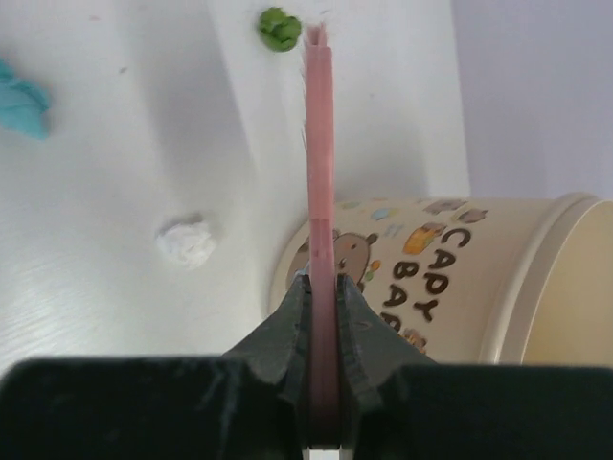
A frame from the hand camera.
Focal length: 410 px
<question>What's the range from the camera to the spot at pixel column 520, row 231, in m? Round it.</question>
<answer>Approx. 0.24 meters.</answer>
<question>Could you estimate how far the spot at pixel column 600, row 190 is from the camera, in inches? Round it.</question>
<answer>Approx. 19 inches.</answer>
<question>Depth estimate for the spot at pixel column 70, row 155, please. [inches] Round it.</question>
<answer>Approx. 11 inches.</answer>
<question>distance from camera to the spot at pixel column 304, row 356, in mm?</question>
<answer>Approx. 78 millimeters.</answer>
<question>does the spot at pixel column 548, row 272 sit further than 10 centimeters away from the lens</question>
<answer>Yes.</answer>
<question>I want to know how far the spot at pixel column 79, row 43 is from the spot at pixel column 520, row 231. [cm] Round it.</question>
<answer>Approx. 30 centimeters.</answer>
